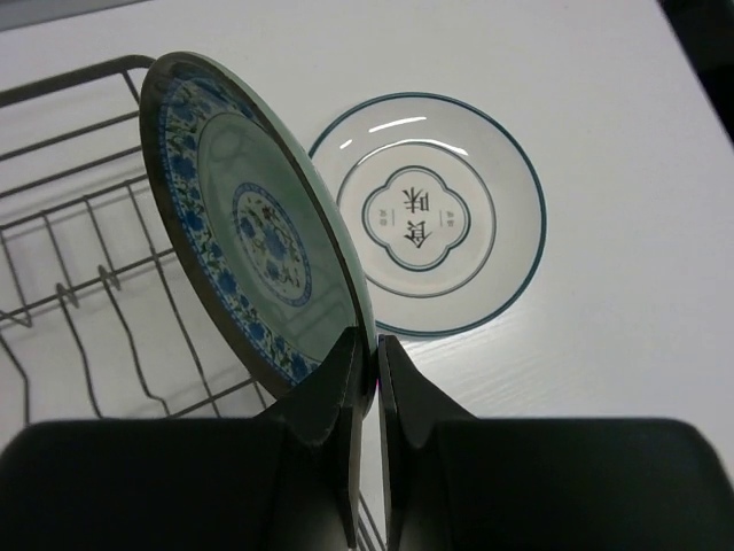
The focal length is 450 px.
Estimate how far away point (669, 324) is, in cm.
38.3
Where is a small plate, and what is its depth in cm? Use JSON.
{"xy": [437, 192], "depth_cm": 38.1}
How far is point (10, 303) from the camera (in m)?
0.324
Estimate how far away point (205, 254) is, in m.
0.212
